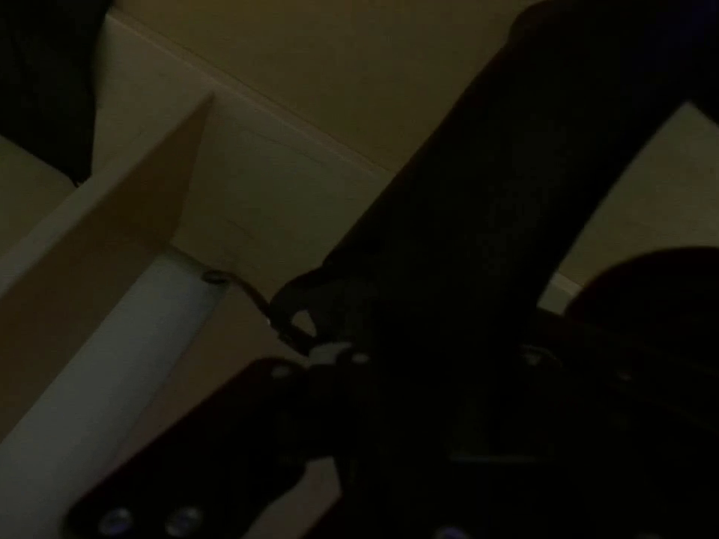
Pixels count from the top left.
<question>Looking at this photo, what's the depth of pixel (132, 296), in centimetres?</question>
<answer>Approx. 62.9 cm</answer>
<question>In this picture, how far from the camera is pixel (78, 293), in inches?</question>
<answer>Approx. 18.0 in</answer>
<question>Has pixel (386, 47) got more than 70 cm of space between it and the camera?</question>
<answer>No</answer>
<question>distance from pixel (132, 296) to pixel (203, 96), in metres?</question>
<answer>Approx. 0.264 m</answer>
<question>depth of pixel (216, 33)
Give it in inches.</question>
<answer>Approx. 18.4 in</answer>
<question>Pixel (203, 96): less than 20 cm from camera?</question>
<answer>No</answer>
